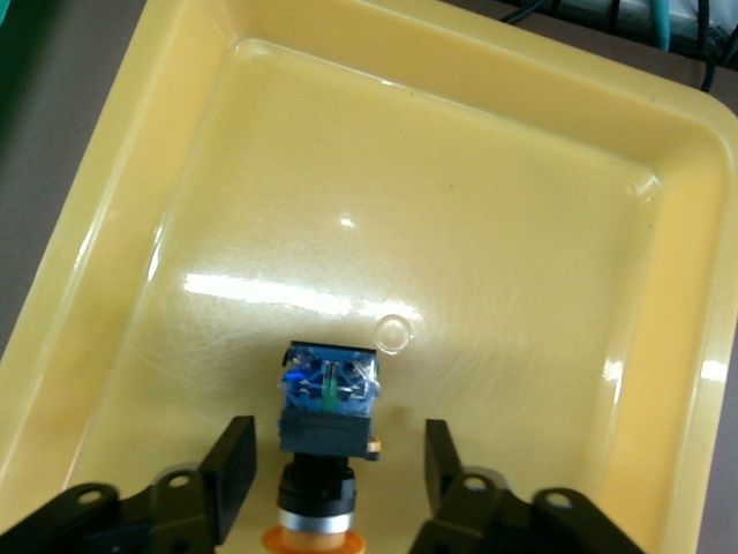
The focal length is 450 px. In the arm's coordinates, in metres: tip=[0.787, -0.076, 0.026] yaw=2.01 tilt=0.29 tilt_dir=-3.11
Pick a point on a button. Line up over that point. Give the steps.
Button: pixel (329, 404)
Spot straight below the gripper: (342, 441)
Gap right in the picture ≈ -0.005 m
Gap up in the picture ≈ 0.013 m
Picture right, in the arm's axes = (cos(yaw), sin(yaw)) = (cos(2.01), sin(2.01)) = (-0.425, 0.905)
Picture up, in the arm's axes = (-sin(yaw), cos(yaw)) = (-0.905, -0.425)
Move = gap right × picture right + gap up × picture up = -0.005 × (-0.425, 0.905) + 0.013 × (-0.905, -0.425) = (-0.010, -0.010) m
New position = tip + move = (0.787, -0.076) + (-0.010, -0.010) = (0.777, -0.086) m
Distance to move = √((-0.010)² + (-0.010)²) = 0.014 m
Already lined up (within 0.02 m)? 0.014 < 0.02, so yes
